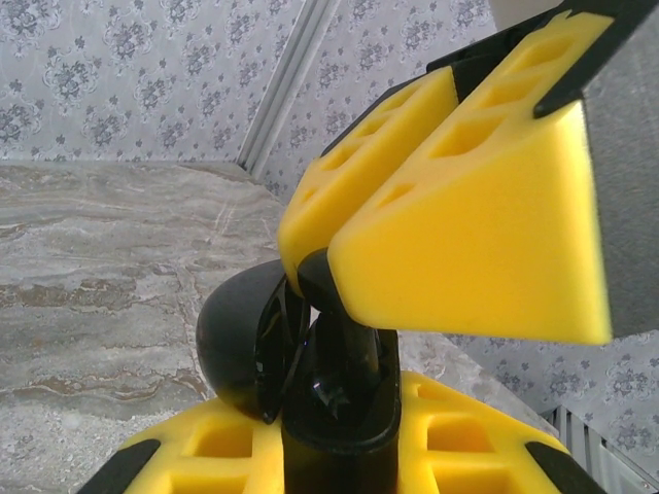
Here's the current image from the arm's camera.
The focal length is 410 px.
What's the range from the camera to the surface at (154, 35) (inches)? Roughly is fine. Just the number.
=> 21
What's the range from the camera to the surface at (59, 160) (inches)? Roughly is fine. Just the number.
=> 22
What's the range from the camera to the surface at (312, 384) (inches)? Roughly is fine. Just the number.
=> 3
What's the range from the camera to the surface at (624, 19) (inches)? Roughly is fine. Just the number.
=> 2
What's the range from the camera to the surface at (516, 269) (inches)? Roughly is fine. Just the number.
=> 2
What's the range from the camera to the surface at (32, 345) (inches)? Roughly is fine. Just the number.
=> 12
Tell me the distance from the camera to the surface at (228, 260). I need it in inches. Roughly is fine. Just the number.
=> 21
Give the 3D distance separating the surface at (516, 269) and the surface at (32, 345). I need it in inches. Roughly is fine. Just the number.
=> 15
